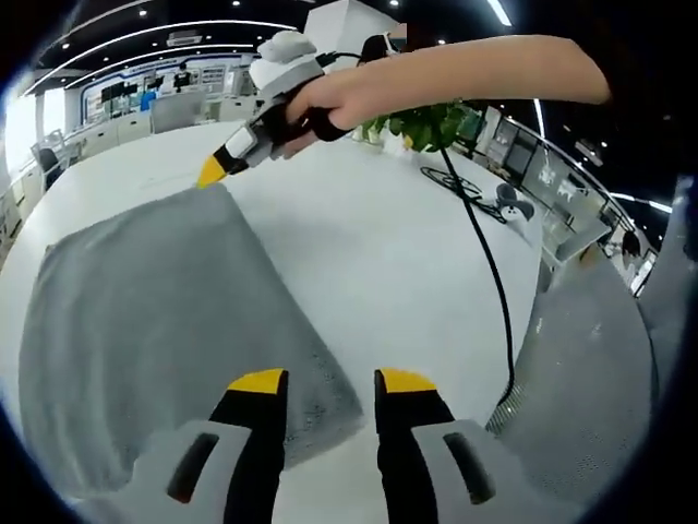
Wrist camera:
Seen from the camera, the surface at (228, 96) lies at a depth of 1.912 m.
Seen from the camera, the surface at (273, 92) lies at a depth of 0.171 m.
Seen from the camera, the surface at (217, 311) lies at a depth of 0.174 m.
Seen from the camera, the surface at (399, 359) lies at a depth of 0.184 m.
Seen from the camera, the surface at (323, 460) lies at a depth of 0.113 m.
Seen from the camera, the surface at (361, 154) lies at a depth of 0.629 m.
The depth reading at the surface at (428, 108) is 0.533 m.
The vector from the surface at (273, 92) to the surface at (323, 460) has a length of 0.306 m.
